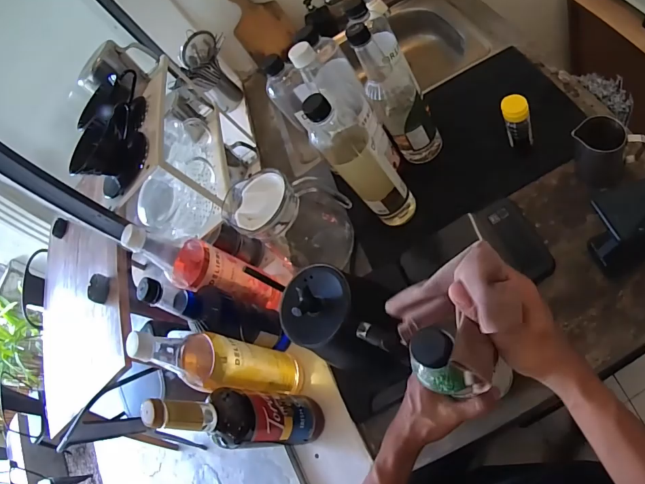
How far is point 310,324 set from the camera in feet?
1.584

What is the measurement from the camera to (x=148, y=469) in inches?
74.22

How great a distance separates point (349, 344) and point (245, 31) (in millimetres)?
794

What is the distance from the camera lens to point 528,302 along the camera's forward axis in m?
0.298

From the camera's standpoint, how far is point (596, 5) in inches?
35.18

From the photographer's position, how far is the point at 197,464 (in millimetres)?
1748

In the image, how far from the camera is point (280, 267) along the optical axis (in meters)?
0.742

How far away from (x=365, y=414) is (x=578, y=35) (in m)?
1.337

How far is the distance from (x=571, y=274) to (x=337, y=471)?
17.50 inches

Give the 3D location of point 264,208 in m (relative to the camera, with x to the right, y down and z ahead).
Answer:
(-0.082, -0.045, 0.574)

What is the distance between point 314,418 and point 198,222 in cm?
34.3

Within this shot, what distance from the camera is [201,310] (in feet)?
1.815

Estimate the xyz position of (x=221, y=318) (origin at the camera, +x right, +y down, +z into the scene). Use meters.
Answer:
(-0.142, 0.100, 0.555)

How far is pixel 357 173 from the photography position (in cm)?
55.1

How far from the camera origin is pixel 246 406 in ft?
1.541

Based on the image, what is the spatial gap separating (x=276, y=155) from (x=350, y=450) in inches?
23.61

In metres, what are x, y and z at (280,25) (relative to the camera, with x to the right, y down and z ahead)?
(-0.142, -0.534, 0.952)
